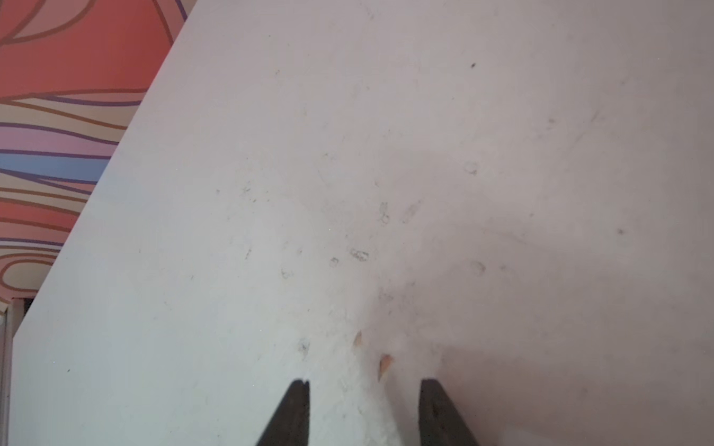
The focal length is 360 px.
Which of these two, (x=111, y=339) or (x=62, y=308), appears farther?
(x=62, y=308)

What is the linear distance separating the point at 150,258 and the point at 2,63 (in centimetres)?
22.2

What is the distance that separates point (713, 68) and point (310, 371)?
5.56 inches

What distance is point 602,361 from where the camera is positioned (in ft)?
0.272

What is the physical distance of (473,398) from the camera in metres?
0.098

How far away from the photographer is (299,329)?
0.461 ft

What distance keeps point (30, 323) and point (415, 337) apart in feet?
1.321

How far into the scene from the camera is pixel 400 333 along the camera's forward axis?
0.375 ft

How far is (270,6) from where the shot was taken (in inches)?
8.42

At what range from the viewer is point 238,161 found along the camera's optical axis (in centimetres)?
19.4

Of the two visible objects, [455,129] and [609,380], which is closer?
[609,380]

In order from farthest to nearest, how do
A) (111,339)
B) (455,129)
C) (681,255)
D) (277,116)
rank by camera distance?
(111,339) > (277,116) > (455,129) > (681,255)

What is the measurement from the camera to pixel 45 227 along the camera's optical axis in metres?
0.369

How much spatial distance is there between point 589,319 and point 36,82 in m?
0.421

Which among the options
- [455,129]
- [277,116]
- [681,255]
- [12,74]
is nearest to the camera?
[681,255]

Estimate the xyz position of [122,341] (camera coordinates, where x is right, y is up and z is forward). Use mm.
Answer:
(-144, -67, 225)

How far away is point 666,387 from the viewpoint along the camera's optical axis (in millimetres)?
76

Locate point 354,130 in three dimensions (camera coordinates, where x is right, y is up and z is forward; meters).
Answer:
(-0.001, 0.036, 0.146)

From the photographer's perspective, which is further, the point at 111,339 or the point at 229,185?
the point at 111,339

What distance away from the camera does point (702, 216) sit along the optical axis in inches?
3.04

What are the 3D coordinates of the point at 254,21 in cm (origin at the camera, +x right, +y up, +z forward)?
(-6.6, 12.1, 22.1)

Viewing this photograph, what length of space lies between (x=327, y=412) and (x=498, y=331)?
64mm

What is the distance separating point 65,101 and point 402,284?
370mm
